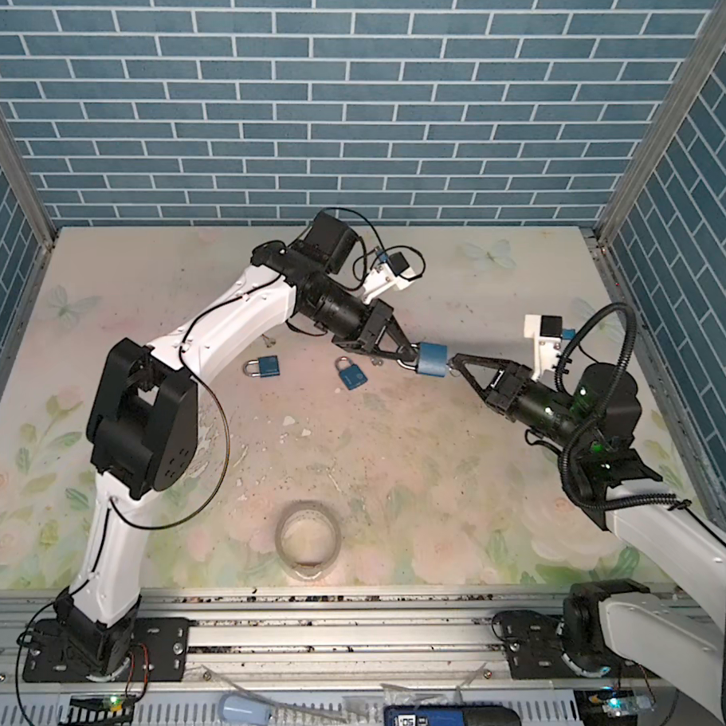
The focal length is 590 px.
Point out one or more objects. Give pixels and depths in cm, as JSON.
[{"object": "clear tape roll", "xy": [308, 535], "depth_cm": 84.8}]
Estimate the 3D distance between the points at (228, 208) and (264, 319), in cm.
63.4
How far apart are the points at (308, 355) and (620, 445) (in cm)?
51.8
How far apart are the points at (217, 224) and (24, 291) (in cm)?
41.5
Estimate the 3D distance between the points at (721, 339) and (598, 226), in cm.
39.7
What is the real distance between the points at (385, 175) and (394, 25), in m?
0.30
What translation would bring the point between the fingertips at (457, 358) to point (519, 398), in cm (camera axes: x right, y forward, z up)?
5.8, -7.7, -4.1
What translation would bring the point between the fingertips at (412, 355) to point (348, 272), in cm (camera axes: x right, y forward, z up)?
-8.9, -1.4, 11.5
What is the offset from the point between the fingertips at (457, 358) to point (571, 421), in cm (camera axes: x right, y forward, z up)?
10.8, -11.0, -6.3
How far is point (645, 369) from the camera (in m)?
1.06
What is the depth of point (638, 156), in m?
1.12
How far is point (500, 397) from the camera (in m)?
0.72
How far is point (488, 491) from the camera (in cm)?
89.4
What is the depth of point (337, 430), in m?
0.95
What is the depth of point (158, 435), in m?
0.53
